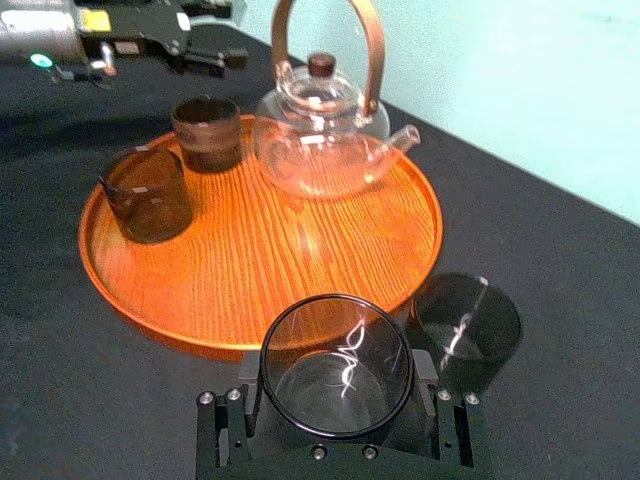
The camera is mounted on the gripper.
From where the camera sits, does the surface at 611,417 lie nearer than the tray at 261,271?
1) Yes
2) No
1)
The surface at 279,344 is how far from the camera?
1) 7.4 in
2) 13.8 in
1)
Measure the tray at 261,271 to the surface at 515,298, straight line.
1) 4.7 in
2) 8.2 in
2)
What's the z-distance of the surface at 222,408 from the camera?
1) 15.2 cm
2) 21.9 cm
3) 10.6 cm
1)
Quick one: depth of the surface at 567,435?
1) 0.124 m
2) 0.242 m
2)
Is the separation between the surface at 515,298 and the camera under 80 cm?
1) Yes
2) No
1)
